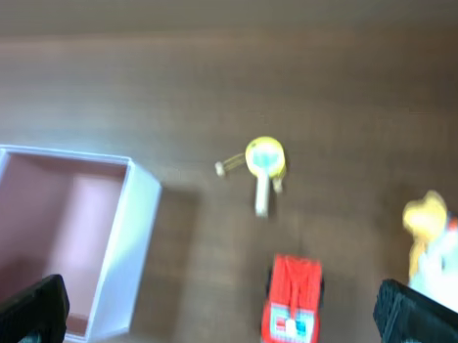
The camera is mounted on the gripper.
gripper lateral delta to the red toy truck at pixel <290, 325> (mm; positive means right): +57
Hand cam up/down from the tool axis for the red toy truck at pixel <290, 325>: down
fingertip approach offset of the red toy truck at pixel <290, 325> (mm): 136
